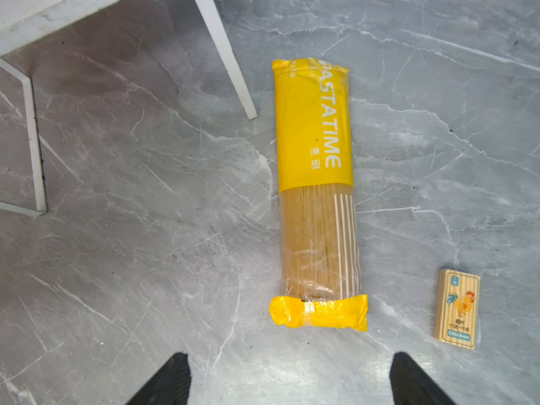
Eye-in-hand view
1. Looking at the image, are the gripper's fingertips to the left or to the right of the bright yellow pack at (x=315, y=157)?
left
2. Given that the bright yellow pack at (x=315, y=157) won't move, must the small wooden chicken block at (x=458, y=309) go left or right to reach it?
left
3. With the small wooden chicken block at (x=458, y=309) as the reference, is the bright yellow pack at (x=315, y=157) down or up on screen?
up
